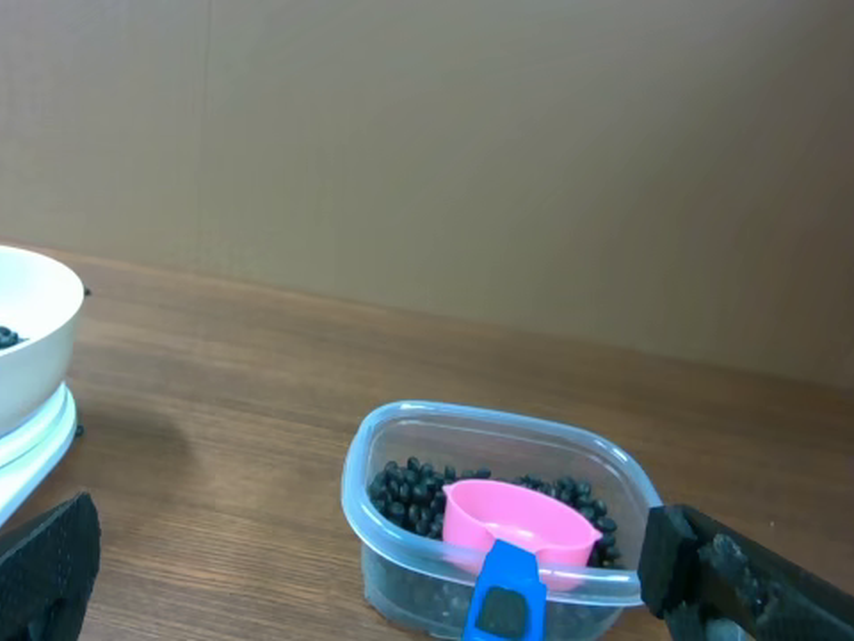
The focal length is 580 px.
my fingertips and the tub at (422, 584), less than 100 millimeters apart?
No
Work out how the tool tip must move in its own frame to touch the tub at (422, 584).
18 millimeters to the right; 142 millimeters down; 112 millimeters forward
